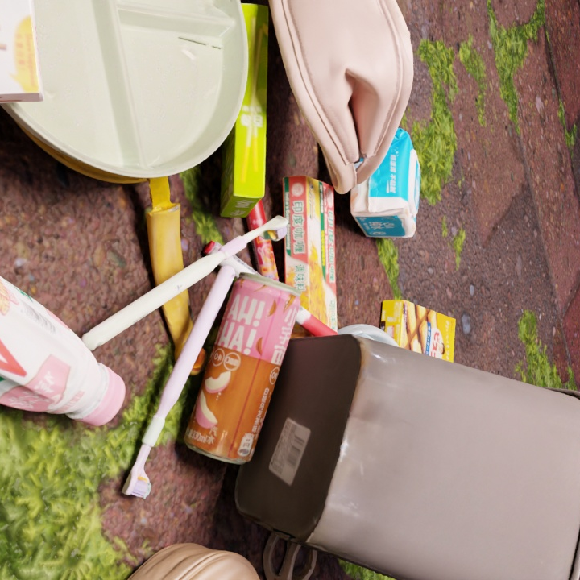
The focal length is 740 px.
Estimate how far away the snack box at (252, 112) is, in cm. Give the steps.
Opposite edges: (250, 4), (242, 217)
Real span parallel to the image plane: about 17.7 cm
Span in pixels = sqrt((250 - 242)^2 + (217 - 4)^2) = 213 px
Depth = focal length * real span / span in pixels = 740 * 17.7 / 213 = 61.5 cm
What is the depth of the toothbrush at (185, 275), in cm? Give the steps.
Opposite edges: (82, 342), (288, 220)
Real span parallel to the image plane: about 17.8 cm
Span in pixels = sqrt((288 - 82)^2 + (342 - 220)^2) = 239 px
Depth = focal length * real span / span in pixels = 740 * 17.8 / 239 = 55.1 cm
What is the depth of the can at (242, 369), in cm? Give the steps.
Opposite edges: (271, 280), (213, 458)
Real span parallel to the image plane: about 15.2 cm
Span in pixels = sqrt((271 - 213)^2 + (458 - 280)^2) = 187 px
Depth = focal length * real span / span in pixels = 740 * 15.2 / 187 = 60.1 cm
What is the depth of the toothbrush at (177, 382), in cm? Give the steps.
Opposite edges: (226, 264), (133, 496)
Real span parallel to the image plane: about 19.1 cm
Span in pixels = sqrt((226 - 133)^2 + (496 - 264)^2) = 250 px
Depth = focal length * real span / span in pixels = 740 * 19.1 / 250 = 56.5 cm
